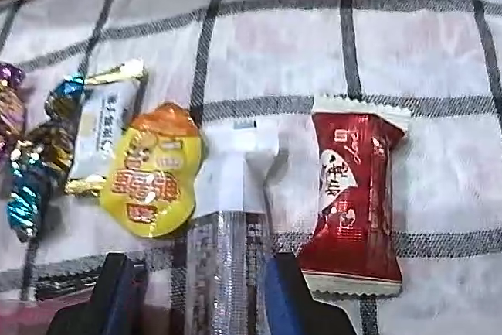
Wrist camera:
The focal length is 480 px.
The yellow snack located at 147,193 and the red packet located at 348,255 sit about 6.6 centimeters from each other.
In the real world, the longest dimension of the yellow snack located at 147,193 is about 4.7 centimeters.
